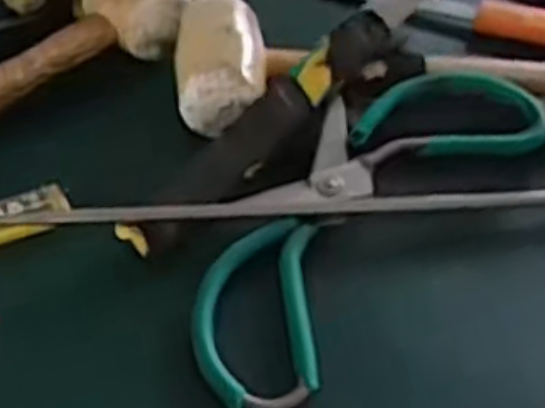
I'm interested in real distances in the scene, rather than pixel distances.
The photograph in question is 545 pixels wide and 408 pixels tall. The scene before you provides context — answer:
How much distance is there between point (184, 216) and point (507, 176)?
0.190 m

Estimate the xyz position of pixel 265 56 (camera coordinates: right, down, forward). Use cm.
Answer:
(-0.4, -7.7, 50.4)

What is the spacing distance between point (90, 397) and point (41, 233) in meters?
0.080

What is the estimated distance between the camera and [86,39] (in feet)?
1.670

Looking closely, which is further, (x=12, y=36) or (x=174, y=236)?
(x=12, y=36)

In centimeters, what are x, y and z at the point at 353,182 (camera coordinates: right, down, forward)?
(3.8, -1.0, 45.6)

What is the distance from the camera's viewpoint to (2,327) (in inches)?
16.22

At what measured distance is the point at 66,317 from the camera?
417mm

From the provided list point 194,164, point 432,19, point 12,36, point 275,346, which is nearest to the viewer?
point 275,346

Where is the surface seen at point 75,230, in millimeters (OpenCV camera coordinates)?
(-89, 12, 432)

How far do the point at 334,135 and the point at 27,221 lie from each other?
155 millimetres

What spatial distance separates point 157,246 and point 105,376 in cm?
6.3

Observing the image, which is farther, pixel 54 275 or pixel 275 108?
pixel 275 108

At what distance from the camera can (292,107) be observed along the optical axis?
18.82 inches

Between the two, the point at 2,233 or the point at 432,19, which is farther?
the point at 432,19

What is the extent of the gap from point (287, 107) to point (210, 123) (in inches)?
1.54

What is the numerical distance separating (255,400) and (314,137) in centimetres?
14.7

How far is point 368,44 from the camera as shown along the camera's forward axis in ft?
1.669

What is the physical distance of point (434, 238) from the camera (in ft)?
1.623

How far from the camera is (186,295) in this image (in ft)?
1.369

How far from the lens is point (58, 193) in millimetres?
447

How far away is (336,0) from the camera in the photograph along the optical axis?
0.614 metres

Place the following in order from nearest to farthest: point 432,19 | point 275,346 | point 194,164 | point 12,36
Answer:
point 275,346, point 194,164, point 12,36, point 432,19
